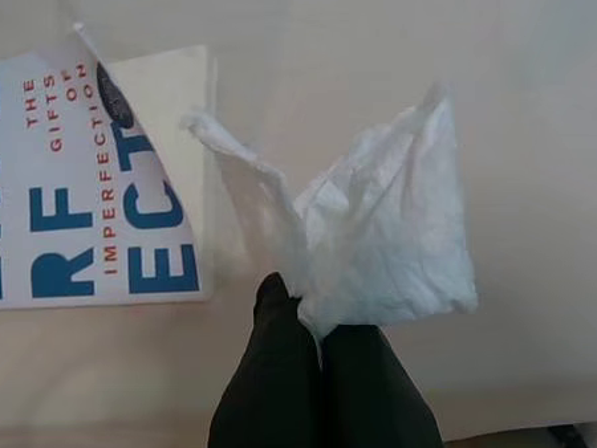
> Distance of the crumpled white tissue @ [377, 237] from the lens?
3.0 in
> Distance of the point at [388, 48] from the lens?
10.8 in
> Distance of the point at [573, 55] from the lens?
10.0 in
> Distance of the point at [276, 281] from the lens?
3.4 in
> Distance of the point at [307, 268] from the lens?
3.1 in
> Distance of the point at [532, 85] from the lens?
10.0 in
